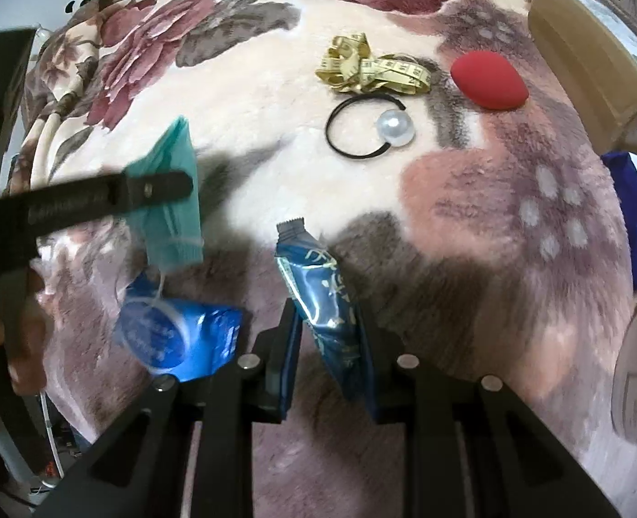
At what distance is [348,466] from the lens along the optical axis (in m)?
0.121

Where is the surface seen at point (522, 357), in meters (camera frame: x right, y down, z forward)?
(0.100, 0.051, 0.105)

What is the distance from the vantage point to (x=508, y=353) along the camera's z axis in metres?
0.109

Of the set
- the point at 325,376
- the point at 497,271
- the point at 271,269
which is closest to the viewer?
the point at 497,271

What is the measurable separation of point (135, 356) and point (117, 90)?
62.5cm

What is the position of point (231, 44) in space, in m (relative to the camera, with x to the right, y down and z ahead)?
(-0.110, -0.264, 0.259)

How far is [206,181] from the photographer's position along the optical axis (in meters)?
0.195

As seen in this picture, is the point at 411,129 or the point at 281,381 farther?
the point at 411,129

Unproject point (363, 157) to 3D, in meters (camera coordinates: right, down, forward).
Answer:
(0.027, -0.062, 0.161)

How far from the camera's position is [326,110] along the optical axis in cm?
17.9

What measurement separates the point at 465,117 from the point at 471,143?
22mm

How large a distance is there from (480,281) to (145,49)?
0.760 m

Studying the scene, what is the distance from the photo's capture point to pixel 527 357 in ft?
0.341

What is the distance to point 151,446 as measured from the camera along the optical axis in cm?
4.3

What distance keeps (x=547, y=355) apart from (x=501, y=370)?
0.090 ft

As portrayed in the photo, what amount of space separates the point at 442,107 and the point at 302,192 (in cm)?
11.0

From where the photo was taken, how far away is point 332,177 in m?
0.167

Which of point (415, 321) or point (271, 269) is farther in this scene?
point (271, 269)

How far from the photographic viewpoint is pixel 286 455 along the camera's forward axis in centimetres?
13.4

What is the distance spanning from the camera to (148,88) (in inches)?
13.53

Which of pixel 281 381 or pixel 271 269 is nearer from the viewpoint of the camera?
pixel 281 381

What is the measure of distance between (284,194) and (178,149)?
0.075 metres

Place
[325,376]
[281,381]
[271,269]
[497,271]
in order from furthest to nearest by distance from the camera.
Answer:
[271,269] > [325,376] > [497,271] > [281,381]
